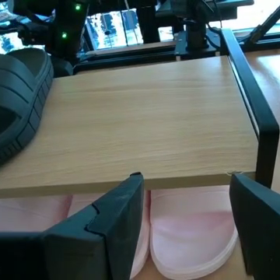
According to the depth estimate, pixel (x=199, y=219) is 26.0cm from the camera.
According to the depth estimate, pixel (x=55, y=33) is 49.2cm from the camera.
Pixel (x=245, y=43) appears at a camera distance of 64.7cm.
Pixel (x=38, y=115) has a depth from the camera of 26.3cm.
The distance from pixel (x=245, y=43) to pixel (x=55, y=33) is 46.8cm.
